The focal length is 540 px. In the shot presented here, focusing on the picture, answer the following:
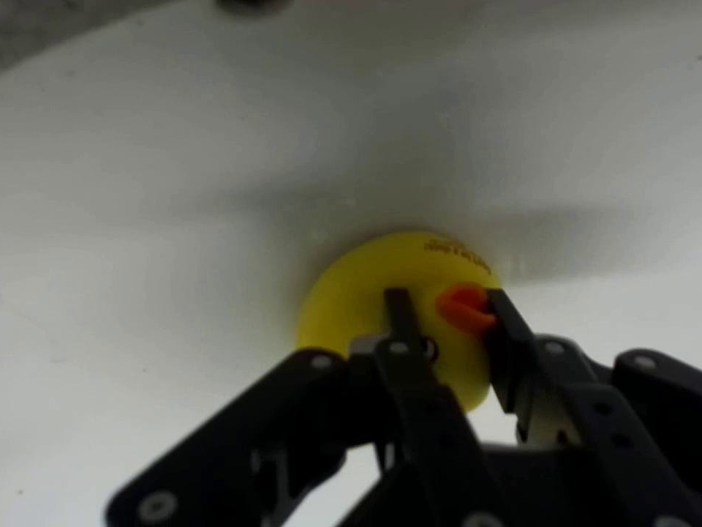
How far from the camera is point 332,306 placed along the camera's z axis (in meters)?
0.162

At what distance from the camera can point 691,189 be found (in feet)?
0.557

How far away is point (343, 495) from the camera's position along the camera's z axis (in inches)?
8.81

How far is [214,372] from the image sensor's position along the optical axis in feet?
0.618

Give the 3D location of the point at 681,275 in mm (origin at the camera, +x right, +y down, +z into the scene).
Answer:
(114, 4, 187)

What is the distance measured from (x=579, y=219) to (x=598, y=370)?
6.4cm

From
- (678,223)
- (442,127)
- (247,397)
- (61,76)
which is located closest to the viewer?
(247,397)

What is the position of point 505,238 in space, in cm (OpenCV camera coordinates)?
(5.1, -0.8, 17.7)

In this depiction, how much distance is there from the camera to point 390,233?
17.2cm

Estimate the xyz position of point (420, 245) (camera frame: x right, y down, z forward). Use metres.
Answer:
(0.021, -0.005, 0.165)

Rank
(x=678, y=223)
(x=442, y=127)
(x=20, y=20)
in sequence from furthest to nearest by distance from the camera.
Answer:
(x=678, y=223) → (x=442, y=127) → (x=20, y=20)

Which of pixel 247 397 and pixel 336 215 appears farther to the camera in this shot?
pixel 336 215

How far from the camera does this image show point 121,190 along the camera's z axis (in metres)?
0.151

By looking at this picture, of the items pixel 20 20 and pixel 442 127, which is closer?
pixel 20 20

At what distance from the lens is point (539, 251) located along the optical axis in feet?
0.592

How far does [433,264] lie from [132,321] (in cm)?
9.8

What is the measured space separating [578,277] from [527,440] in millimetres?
81

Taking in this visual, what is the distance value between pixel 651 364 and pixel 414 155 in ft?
0.268

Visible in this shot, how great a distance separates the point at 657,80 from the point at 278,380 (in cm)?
13.1

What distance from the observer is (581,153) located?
16.1 cm

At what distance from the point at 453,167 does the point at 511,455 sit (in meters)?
0.091

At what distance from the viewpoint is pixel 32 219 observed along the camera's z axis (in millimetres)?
151

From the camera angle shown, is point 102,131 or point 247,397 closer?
point 247,397
